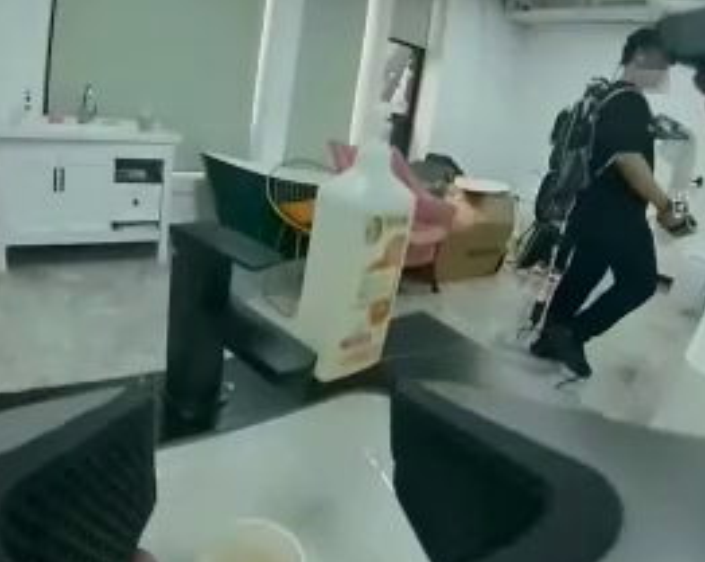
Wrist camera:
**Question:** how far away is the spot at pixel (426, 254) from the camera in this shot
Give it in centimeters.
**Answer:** The camera is 252.9 centimeters from the spot at pixel (426, 254).

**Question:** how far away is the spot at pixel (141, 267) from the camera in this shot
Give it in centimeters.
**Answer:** 217.7 centimeters from the camera.

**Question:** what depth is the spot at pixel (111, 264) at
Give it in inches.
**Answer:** 82.9 inches from the camera.

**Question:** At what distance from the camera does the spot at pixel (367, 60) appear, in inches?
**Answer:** The depth is 127.7 inches.

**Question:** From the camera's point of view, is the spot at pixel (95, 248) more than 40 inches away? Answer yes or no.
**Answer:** Yes.

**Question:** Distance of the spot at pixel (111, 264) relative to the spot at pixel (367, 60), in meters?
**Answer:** 2.705 meters

